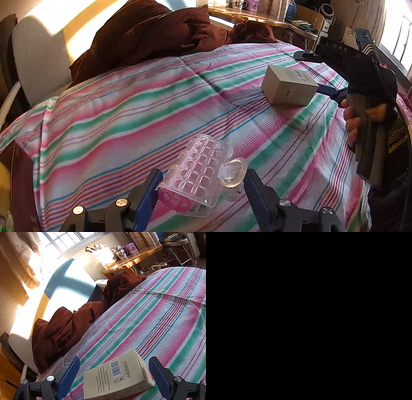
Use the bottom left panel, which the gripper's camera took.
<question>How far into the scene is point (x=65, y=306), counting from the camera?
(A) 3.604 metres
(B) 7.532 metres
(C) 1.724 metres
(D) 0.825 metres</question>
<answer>(D) 0.825 metres</answer>
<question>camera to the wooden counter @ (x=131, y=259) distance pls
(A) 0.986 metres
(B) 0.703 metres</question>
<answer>(B) 0.703 metres</answer>
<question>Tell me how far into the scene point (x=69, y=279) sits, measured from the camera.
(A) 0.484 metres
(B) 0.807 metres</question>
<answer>(B) 0.807 metres</answer>
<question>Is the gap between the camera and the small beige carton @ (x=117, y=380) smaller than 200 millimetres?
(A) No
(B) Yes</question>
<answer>(B) Yes</answer>
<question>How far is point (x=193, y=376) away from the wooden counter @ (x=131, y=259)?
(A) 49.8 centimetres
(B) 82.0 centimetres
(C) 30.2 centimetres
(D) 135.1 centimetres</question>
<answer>(B) 82.0 centimetres</answer>
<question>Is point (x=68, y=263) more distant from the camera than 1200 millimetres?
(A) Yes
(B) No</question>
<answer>(B) No</answer>
